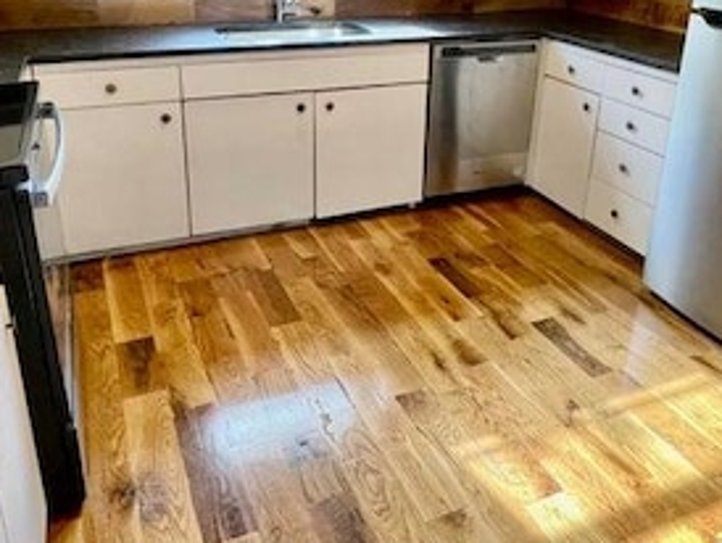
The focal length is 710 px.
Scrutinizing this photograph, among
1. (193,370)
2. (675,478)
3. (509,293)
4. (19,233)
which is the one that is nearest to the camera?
(19,233)

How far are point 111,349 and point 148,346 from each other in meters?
0.12

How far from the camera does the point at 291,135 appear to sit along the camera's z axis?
9.62 ft

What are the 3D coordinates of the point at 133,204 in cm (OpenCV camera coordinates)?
(-91, -29, 282)

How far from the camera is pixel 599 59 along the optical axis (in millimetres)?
2860

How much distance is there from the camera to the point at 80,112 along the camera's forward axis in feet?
8.39

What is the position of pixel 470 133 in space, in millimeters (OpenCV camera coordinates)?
(518, -674, 3257)

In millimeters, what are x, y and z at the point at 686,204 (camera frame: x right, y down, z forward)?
(1134, -251, 2425)

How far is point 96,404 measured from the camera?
218cm

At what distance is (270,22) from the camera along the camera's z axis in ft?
10.2

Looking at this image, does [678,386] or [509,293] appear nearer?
[678,386]

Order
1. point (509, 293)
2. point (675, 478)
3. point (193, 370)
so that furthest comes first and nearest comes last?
1. point (509, 293)
2. point (193, 370)
3. point (675, 478)

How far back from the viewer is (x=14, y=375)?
4.89ft

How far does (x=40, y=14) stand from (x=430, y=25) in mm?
1712

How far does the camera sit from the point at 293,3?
123 inches

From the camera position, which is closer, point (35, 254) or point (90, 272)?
point (35, 254)

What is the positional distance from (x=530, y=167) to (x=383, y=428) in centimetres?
185

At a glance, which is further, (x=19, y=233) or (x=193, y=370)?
(x=193, y=370)

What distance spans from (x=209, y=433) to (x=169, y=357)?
40 cm

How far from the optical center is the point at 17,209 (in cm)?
141

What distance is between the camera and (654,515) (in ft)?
6.04

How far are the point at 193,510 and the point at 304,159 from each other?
1.58 meters

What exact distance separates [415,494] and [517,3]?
2.78 m
